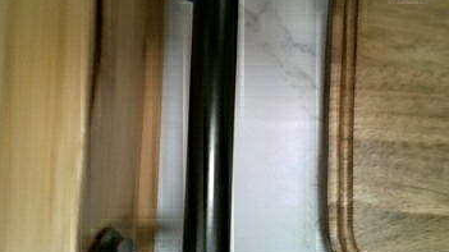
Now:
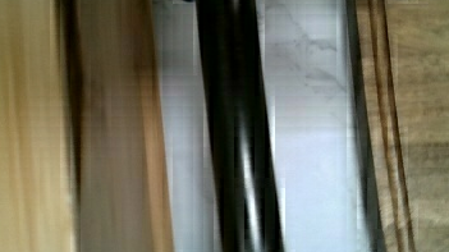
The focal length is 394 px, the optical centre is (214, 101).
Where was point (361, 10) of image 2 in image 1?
[337, 23]
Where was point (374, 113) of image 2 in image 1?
[334, 109]
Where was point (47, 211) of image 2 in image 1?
[67, 135]
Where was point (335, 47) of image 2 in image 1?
[314, 52]
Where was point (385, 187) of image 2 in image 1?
[335, 171]
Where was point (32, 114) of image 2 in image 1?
[65, 70]
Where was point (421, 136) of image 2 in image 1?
[371, 133]
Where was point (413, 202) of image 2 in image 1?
[357, 187]
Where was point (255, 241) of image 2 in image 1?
[212, 186]
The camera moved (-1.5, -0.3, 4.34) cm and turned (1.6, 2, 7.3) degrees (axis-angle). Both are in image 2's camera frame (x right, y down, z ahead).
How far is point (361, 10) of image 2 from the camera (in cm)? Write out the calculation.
Match in image 1: (337, 23)
Lens distortion: small
Corrected for the turn = (337, 23) rotated by (-1.6, -2, -7.3) degrees = (311, 21)
Disparity in x = 311 - 361 = -50 px
Pixels from centre = 311 - 214 = 97 px
Depth = (focal length * move right - pixels from centre * move ahead) / disparity = (394 * (-1.5) - 97 * 4.34) / (-50) = (-591 - 420.98) / (-50) = -1011.98 / (-50) = 20.2 cm
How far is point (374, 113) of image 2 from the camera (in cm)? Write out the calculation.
Match in image 1: (334, 109)
Lens distortion: small
Corrected for the turn = (334, 109) rotated by (-1.6, -2, -7.3) degrees = (320, 106)
Disparity in x = 320 - 374 = -54 px
Pixels from centre = 320 - 214 = 106 px
Depth = (focal length * move right - pixels from centre * move ahead) / disparity = (394 * (-1.5) - 106 * 4.34) / (-54) = (-591 - 460.04) / (-54) = -1051.04 / (-54) = 19.5 cm
